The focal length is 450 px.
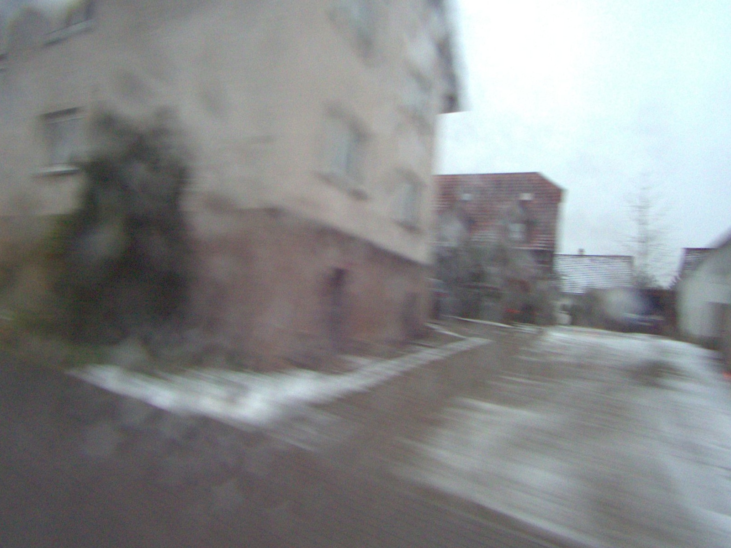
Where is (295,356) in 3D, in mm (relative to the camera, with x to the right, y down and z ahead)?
(-1174, 1343, 7494)

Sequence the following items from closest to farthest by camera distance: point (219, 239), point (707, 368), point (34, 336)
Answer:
point (34, 336) < point (219, 239) < point (707, 368)

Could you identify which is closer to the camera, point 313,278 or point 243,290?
point 243,290

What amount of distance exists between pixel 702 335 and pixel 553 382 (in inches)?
512

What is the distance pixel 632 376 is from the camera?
9517 mm

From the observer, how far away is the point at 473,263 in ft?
70.2

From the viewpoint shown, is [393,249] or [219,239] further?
[393,249]

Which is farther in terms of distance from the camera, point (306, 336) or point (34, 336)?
point (306, 336)

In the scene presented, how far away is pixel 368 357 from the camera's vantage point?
8947 mm

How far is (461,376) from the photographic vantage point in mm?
8094

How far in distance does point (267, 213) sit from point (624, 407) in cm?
605

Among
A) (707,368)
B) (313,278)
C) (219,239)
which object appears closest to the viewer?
(219,239)

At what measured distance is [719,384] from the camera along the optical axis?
9080 millimetres

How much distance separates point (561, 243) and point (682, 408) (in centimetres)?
2020

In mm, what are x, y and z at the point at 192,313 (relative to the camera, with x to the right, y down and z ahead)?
(-2800, 604, 7129)

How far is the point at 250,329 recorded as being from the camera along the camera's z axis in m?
6.83

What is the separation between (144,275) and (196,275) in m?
0.91

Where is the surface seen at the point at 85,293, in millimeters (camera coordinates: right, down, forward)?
(-3584, 236, 5588)

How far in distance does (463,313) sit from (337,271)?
13.6 metres

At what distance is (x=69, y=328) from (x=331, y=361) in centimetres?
420

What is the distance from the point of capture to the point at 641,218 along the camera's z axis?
31395 millimetres

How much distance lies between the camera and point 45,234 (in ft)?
19.3

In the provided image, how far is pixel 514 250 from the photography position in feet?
71.1
